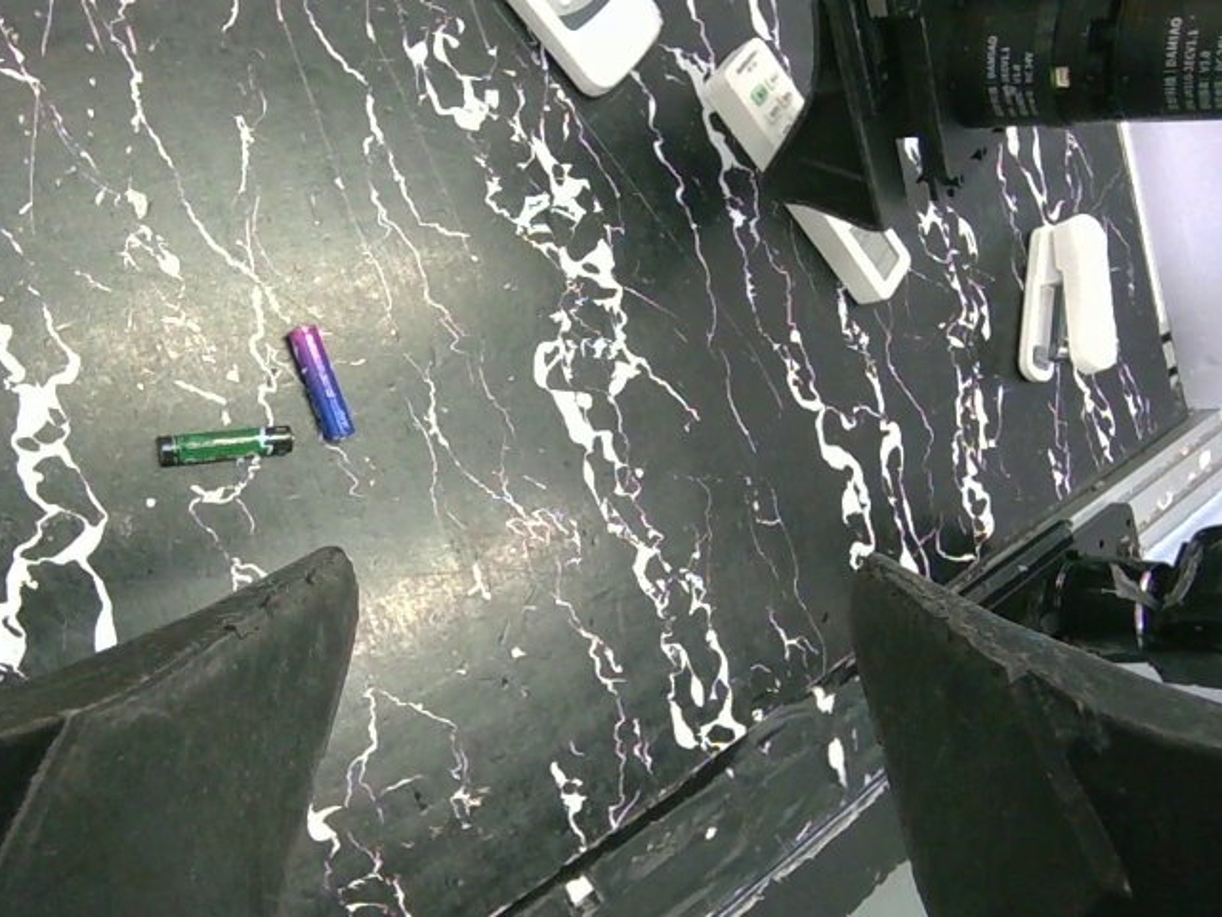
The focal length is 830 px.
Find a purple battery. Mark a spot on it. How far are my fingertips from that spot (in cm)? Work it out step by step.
Where the fingertips would meet: at (600, 565), depth ~ 14.9 cm
Purple battery: at (304, 339), depth ~ 29.8 cm
Ahead = object depth - fingertip depth = 29.8 - 14.9 = 14.9 cm
Right of the fingertips ~ -10.9 cm
Down from the fingertips ~ -6.4 cm
Straight-line distance = sqrt(ahead**2 + right**2 + down**2) = sqrt(14.9**2 + (-10.9)**2 + (-6.4)**2) = 19.5 cm
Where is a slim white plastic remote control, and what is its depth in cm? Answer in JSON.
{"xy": [590, 48], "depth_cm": 35.6}
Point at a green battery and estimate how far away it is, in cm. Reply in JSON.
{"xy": [260, 440], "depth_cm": 29.0}
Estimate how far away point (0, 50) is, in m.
0.257
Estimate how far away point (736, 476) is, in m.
0.415
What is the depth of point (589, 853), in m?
0.368
